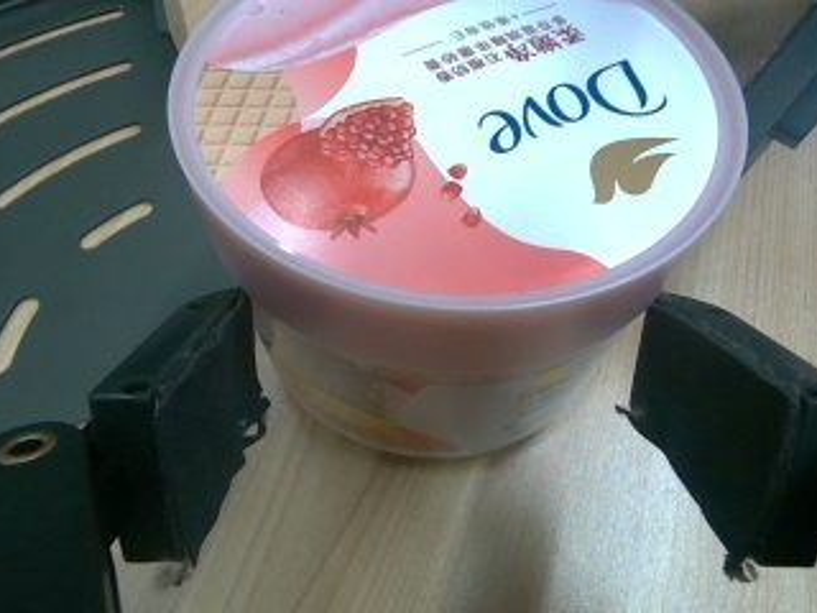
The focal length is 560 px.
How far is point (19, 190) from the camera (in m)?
0.183
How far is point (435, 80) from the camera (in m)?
0.082
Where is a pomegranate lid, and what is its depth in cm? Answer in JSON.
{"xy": [501, 159], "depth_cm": 7.5}
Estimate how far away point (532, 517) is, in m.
0.126
